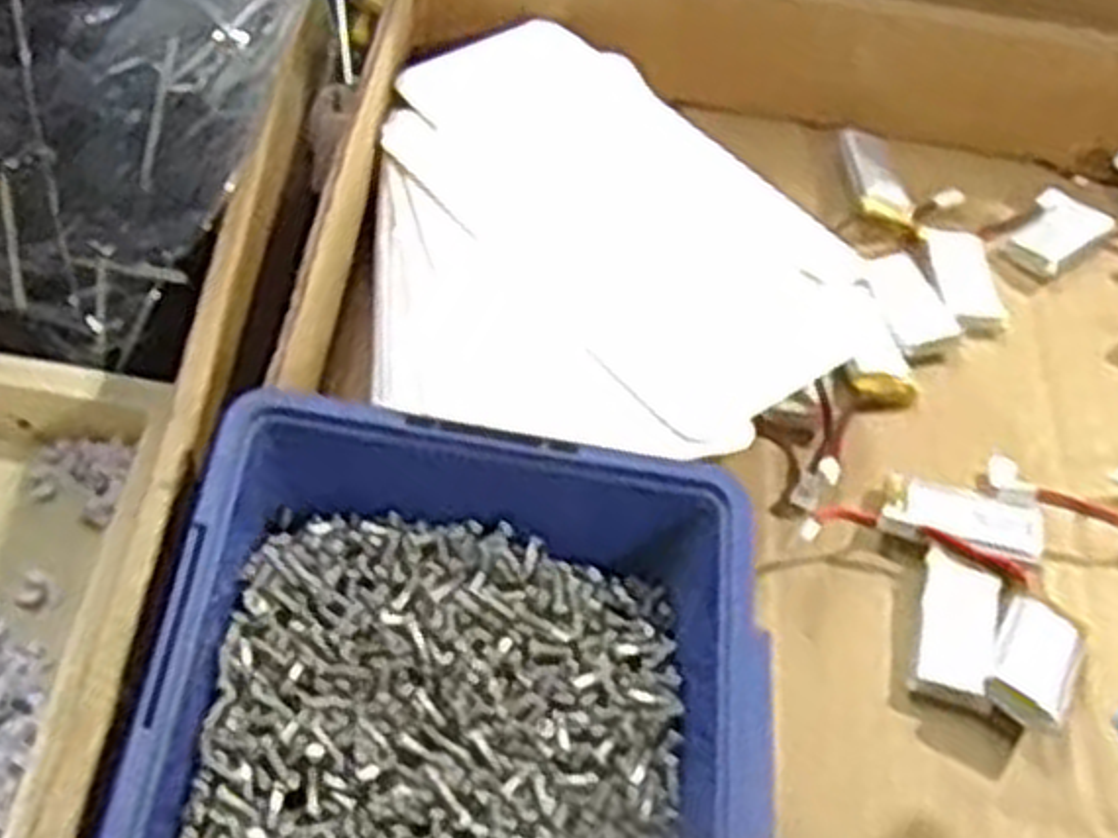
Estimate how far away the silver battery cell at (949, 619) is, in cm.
37.2
